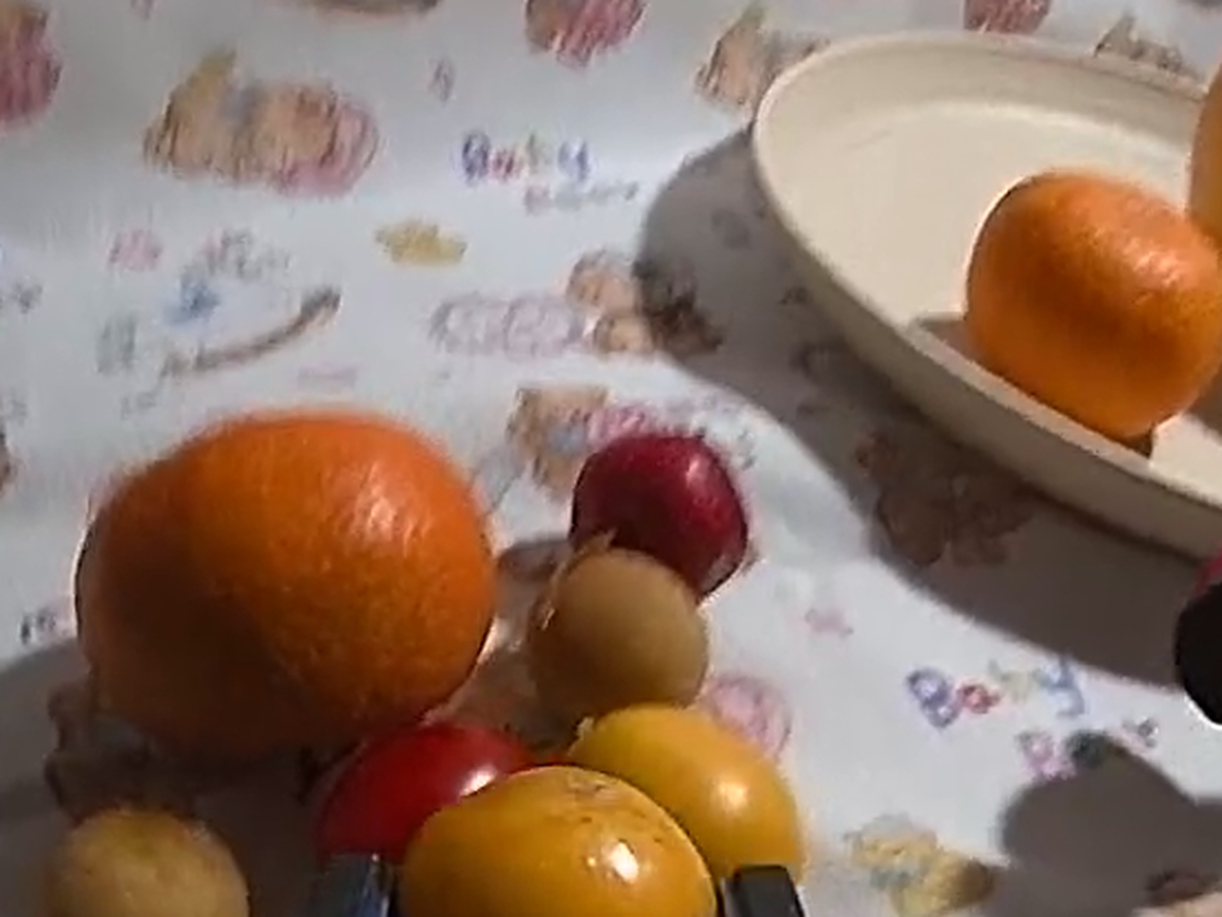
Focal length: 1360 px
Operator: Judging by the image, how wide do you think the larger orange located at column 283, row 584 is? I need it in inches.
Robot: 1.9 inches
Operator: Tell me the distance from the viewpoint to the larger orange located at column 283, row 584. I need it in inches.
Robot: 5.6 inches
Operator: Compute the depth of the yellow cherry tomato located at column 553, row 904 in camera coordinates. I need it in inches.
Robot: 4.3 inches
